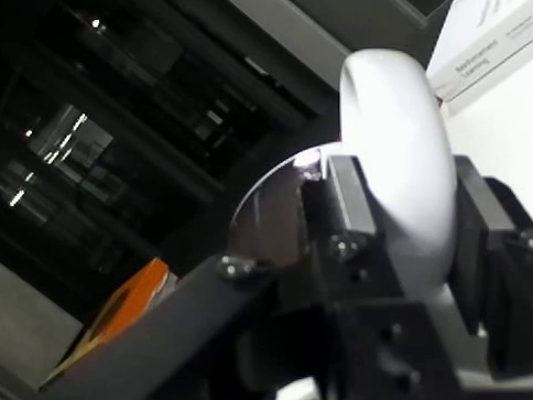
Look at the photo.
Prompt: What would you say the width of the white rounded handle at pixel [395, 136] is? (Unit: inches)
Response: My estimate is 0.7 inches.

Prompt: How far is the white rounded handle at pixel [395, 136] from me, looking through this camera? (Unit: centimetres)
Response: Somewhere near 15.6 centimetres.

